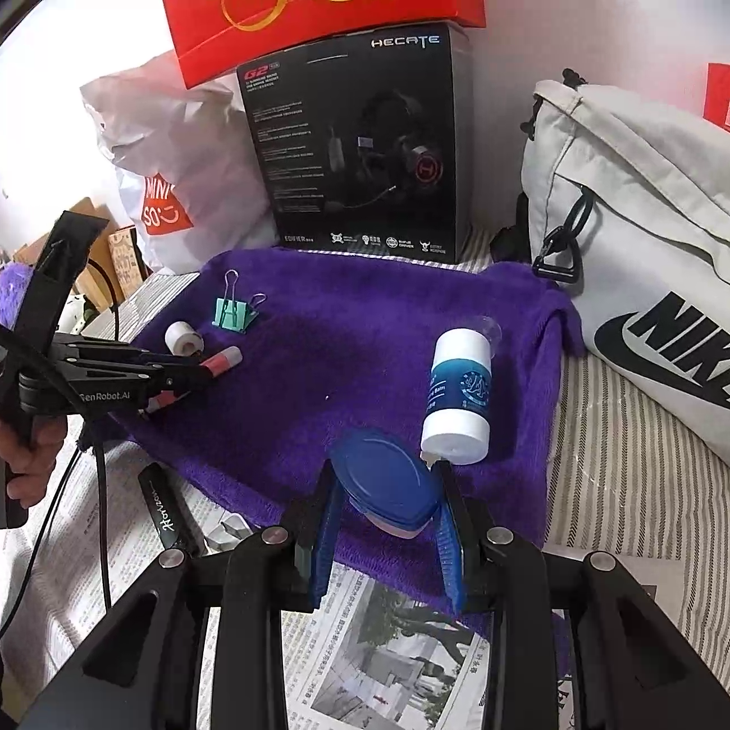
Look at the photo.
Q: check: width of the blue oval case < 1.2 centimeters? Return a boolean.
A: false
Q: Tell me how far into the scene the blue oval case sits, measured from the camera. Report lengths in cm.
A: 9.6
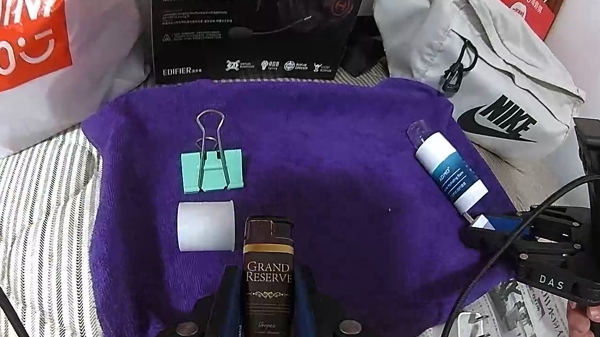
Q: check: width of the white roll < 6.8 centimeters? Return a boolean.
A: true
Q: Tell me how far into the scene the mint binder clip sits, measured from the camera. Report lengths in cm.
A: 18.8
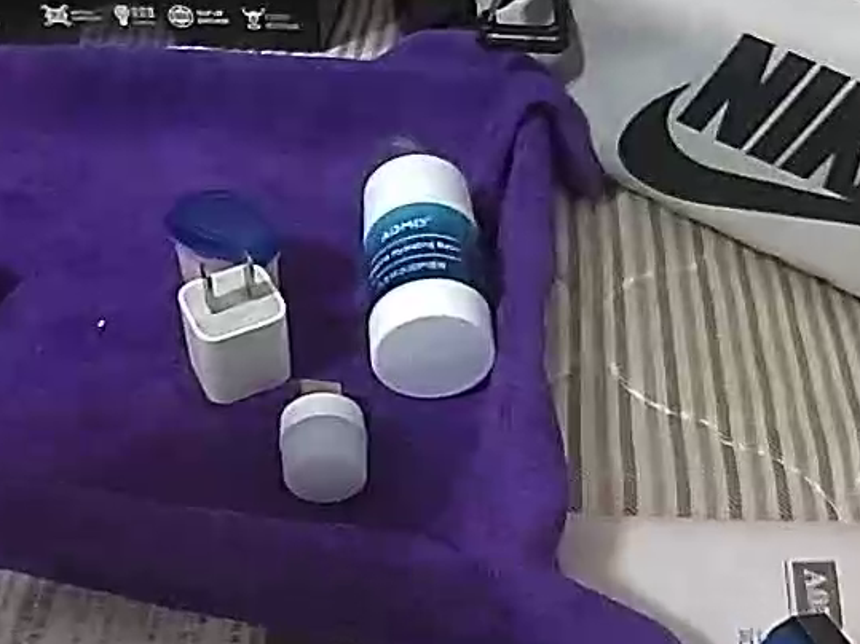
Q: check: width of the small white cap at column 436, row 325 < 1.5 centimeters? Return a boolean.
A: false
Q: Tell me how far into the scene the purple towel at column 64, row 448 sits, measured from the camera. Report lengths in cm.
A: 28.0
